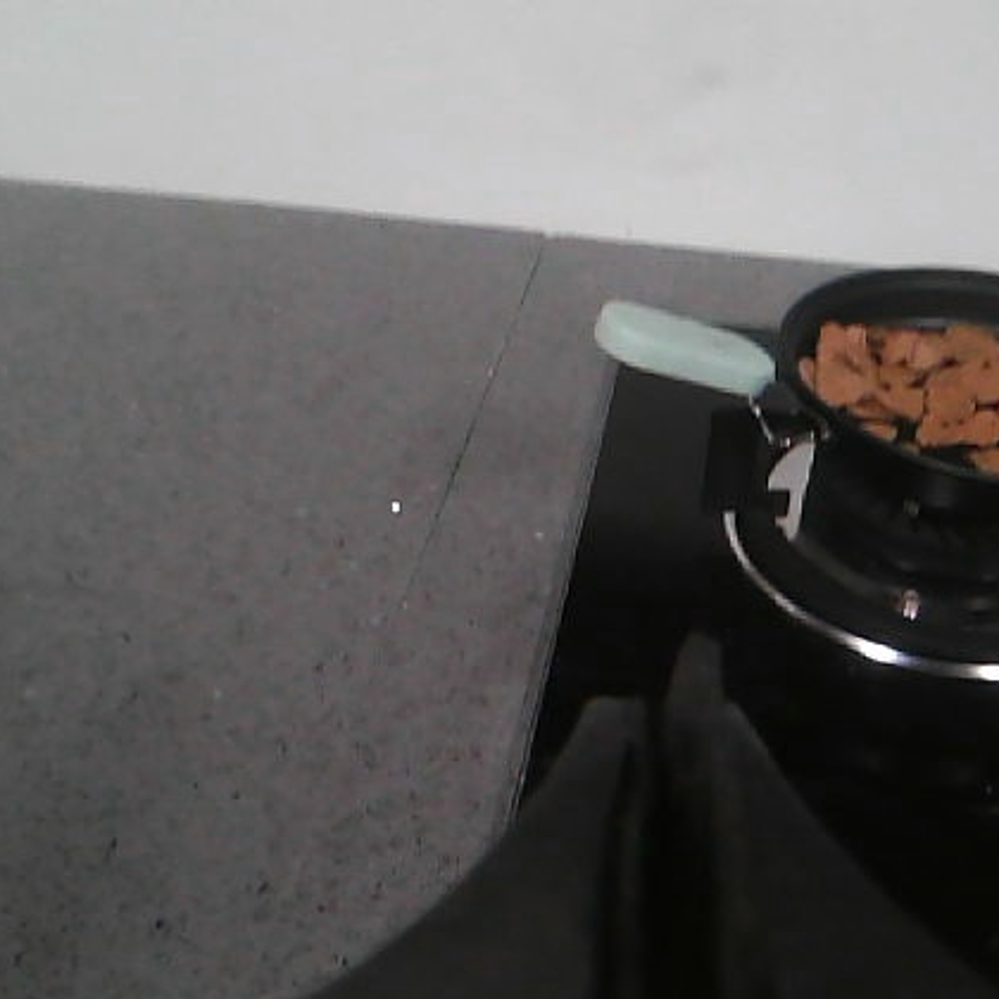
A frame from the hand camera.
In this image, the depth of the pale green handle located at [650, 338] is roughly 15in.
